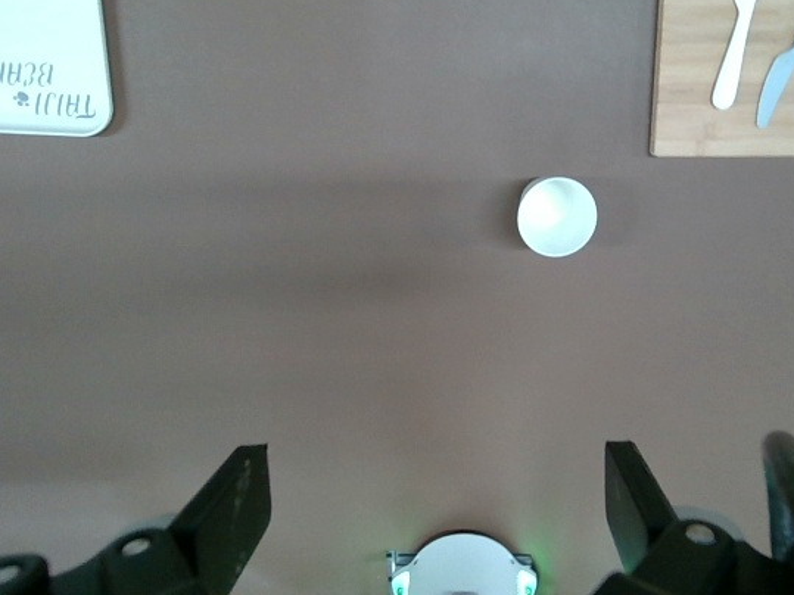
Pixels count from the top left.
* **the white cup sideways distance from gripper (inches; use signs: + is left):** -3.9
* **approach-axis distance from the fingertips to the white cup (inches):** 16.6
